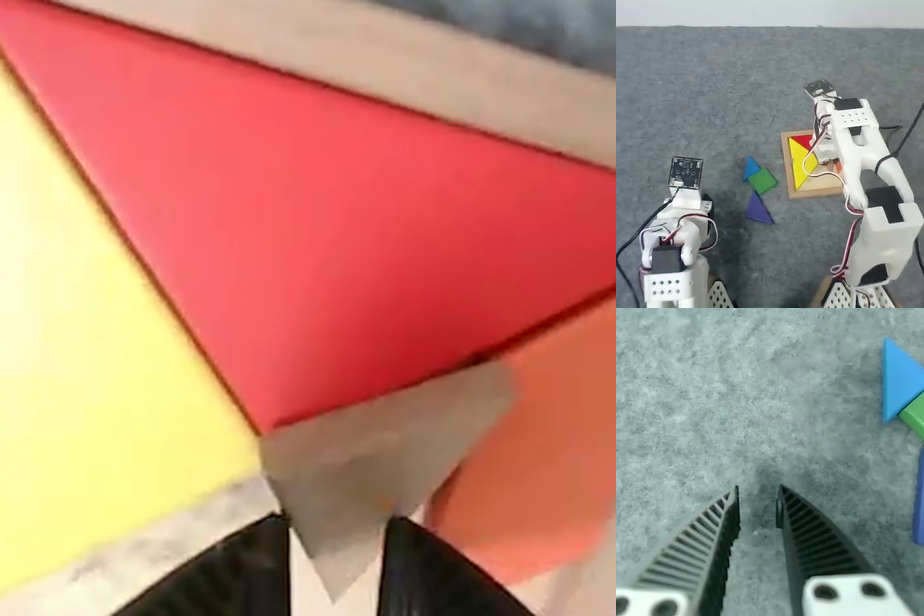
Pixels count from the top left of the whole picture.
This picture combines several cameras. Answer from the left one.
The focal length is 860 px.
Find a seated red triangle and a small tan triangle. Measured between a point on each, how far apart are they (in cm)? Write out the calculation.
Seated red triangle: pixel (307, 215), depth ≈ 10.8 cm
Small tan triangle: pixel (385, 448), depth ≈ 11.4 cm
Offset in the image plane ≈ 3.1 cm
Depth offset = 11.4 - 10.8 = 0.6 cm
Distance = √(offset in the image plane² + depth offset²) = √(3.1² + 0.6²) = 3.2 cm
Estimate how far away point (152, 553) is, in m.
0.139
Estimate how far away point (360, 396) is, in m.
0.118
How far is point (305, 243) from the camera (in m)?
0.109
